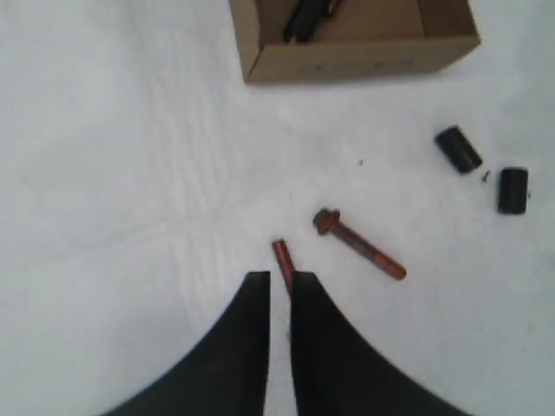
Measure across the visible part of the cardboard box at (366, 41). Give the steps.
Actual size ≈ 16.1 cm
Endpoints: (237, 41), (479, 41)
Size in pixels = 479 − 237 = 242 px
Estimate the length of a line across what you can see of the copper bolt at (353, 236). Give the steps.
Actual size ≈ 7.0 cm
Endpoints: (316, 215), (401, 265)
Size in pixels = √((401 − 316)² + (265 − 215)²) = 99 px
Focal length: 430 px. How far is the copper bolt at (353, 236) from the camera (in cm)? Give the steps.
Distance = focal length × actual size ÷ size in pixels = 430 × 7.0 ÷ 99 = 30.4 cm
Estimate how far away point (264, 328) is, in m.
0.089
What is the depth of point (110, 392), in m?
0.245
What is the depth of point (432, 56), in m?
0.296
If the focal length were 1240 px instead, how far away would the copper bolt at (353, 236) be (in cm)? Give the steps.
Distance = focal length × actual size ÷ size in pixels = 1240 × 7.0 ÷ 99 = 87.7 cm
